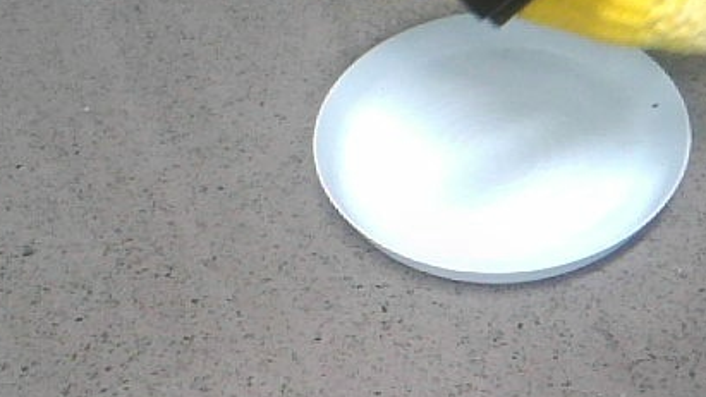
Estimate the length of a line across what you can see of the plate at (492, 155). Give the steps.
True size ≈ 17.8 cm
Opposite edges: (321, 108), (668, 195)
Size in the image = √((668 − 321)² + (195 − 108)²) = 358 px
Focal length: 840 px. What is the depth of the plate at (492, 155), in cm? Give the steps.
Distance = focal length × true size / size in the image = 840 × 17.8 / 358 = 41.8 cm
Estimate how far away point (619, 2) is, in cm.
34.1
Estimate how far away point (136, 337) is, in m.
0.385
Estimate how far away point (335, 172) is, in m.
0.417
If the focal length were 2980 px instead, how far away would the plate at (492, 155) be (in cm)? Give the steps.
Distance = focal length × true size / size in the image = 2980 × 17.8 / 358 = 148.2 cm
